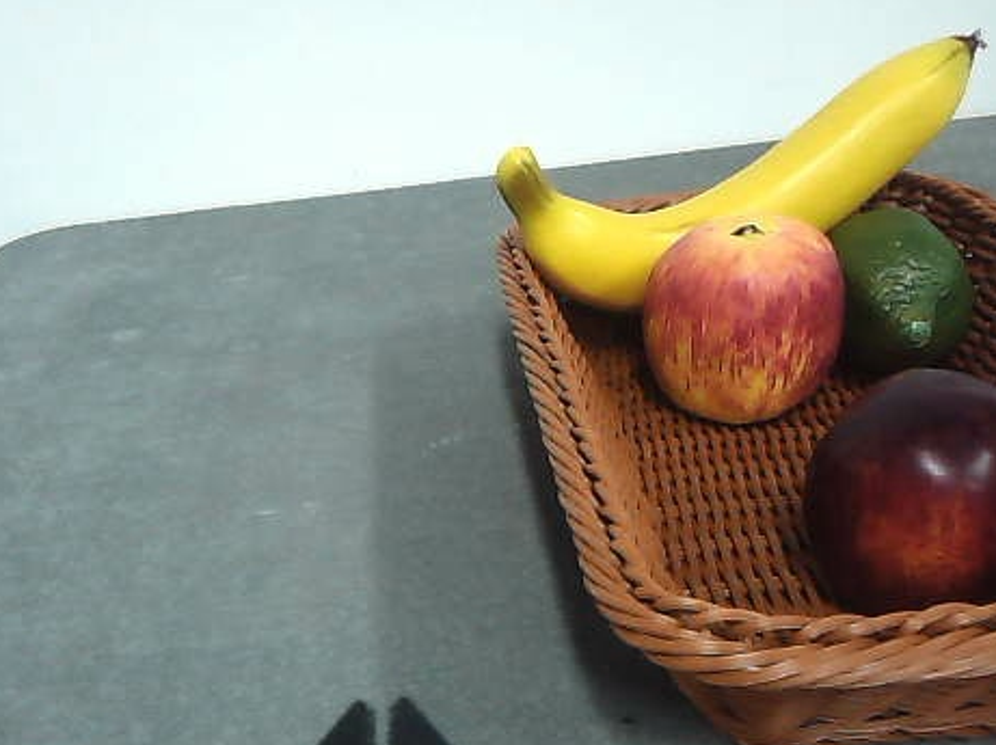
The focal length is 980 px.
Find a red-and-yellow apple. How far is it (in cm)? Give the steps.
Pixel: (744, 296)
Endpoints: (743, 217), (743, 422)
Apparent size = 422 - 217 = 205 px
Physical size ≈ 7.3 cm
Distance from the camera = focal length * physical size / apparent size = 980 * 7.3 / 205 = 34.9 cm
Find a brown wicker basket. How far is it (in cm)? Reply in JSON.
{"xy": [681, 504], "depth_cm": 33.1}
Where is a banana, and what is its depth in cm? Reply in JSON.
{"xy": [595, 253], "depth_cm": 38.2}
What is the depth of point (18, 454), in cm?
43.4
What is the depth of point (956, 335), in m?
0.36
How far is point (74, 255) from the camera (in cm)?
66.8
